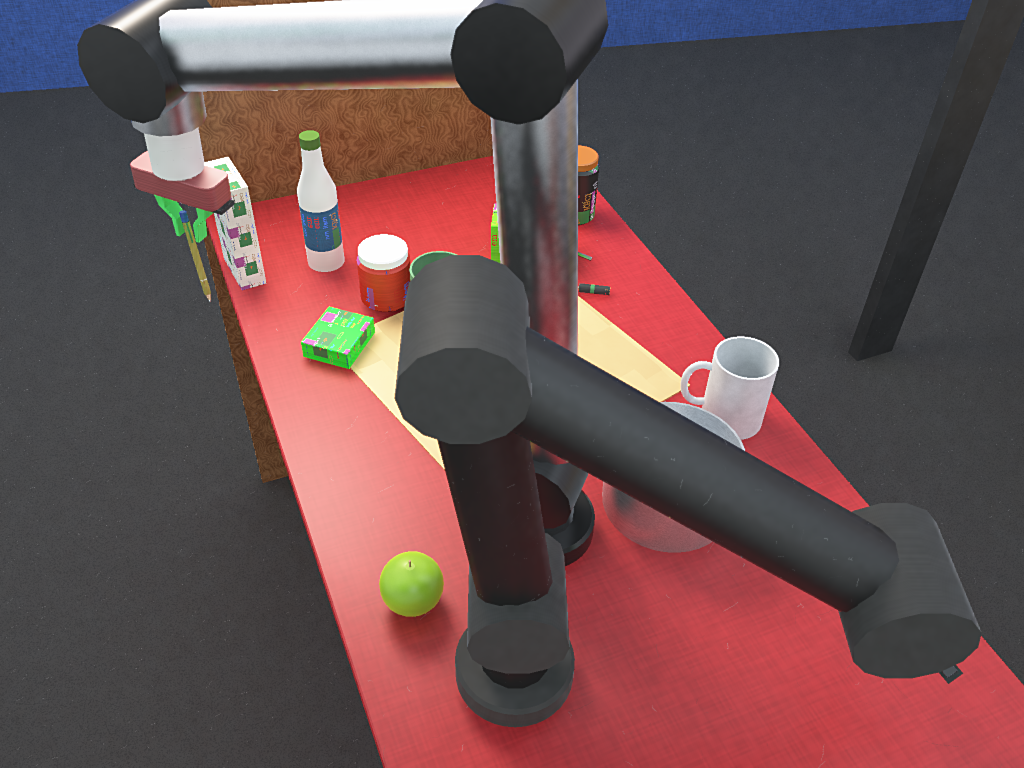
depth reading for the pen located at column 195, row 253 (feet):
3.6
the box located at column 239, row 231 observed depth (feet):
4.8
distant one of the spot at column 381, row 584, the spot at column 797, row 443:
spot at column 797, row 443
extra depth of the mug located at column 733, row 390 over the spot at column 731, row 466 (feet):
1.7
